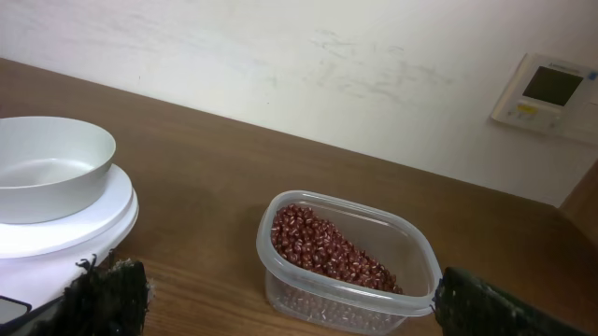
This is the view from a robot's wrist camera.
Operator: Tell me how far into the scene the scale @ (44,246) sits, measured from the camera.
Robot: 0.235 metres
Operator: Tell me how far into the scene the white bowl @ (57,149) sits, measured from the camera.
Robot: 0.307 metres
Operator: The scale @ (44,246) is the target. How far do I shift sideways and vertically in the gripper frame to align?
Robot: 0.198 metres to the left and 0.083 metres down
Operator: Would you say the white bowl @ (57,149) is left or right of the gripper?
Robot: left
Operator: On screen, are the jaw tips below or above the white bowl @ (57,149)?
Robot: below
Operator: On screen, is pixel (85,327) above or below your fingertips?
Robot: below
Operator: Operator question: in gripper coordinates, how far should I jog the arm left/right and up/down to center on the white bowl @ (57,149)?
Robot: 0.246 metres to the left and 0.040 metres down
